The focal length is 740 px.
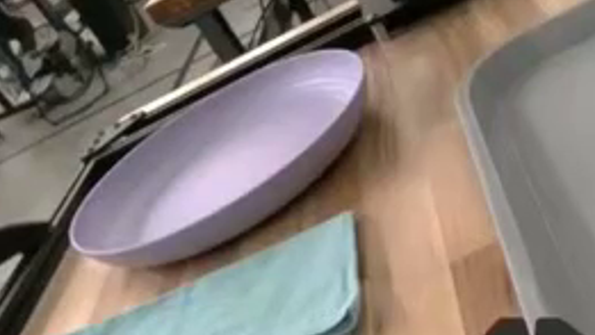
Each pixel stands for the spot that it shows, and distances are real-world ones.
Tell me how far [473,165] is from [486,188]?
0.067m

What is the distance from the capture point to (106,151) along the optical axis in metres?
0.834

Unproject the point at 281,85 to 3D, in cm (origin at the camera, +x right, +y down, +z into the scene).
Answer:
(-1.0, -7.4, 70.2)

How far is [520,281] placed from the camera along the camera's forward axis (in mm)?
297

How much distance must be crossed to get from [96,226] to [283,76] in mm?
208

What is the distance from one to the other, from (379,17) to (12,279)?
383 millimetres

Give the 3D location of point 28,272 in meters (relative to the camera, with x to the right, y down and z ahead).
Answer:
(-0.204, 0.085, 0.638)

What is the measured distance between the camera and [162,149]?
0.711 meters

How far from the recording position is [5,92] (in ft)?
18.335

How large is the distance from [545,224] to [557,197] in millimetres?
23

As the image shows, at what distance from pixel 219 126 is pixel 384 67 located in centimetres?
16.4

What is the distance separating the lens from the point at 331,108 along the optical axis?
62.1cm

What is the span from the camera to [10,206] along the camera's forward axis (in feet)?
13.556

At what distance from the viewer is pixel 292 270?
1.428 feet

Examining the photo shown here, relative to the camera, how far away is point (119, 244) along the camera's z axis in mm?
603

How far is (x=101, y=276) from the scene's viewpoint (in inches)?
23.27

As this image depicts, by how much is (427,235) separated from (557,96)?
12.9cm

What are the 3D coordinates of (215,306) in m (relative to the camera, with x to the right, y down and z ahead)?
(-0.045, 0.082, 0.449)
